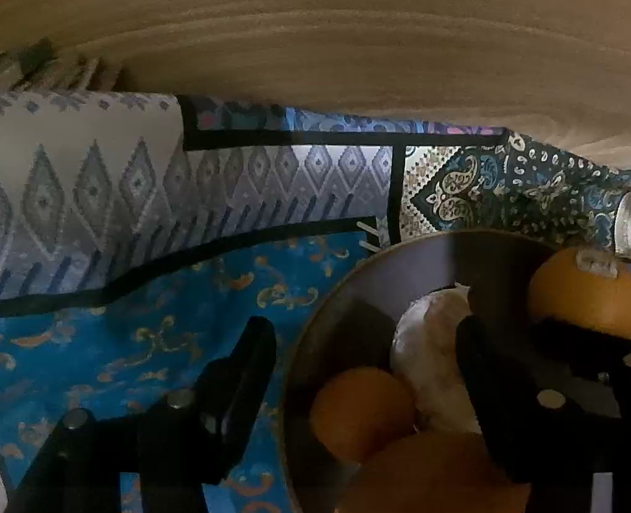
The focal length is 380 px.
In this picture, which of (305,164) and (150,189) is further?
(305,164)

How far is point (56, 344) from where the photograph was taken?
0.106 m

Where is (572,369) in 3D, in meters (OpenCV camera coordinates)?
(0.092, 0.044, 0.113)

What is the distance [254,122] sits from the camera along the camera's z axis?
157 millimetres

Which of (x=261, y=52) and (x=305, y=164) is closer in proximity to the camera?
(x=261, y=52)

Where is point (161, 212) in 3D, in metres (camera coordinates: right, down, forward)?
(-0.054, -0.014, 0.124)

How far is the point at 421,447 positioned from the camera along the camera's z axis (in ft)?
0.315

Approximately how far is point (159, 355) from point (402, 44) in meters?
0.178

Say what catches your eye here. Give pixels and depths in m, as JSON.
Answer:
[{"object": "patterned cloth", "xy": [55, 198], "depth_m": 0.085}]

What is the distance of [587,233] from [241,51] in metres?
0.252

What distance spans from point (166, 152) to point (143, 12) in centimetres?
7.7

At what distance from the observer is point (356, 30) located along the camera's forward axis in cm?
15.3

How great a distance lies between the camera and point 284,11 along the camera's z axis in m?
0.142

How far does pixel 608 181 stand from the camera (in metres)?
0.203

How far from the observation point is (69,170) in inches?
3.41

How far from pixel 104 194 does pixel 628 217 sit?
34.1 cm

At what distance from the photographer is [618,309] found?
0.109 m

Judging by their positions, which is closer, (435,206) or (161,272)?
(161,272)
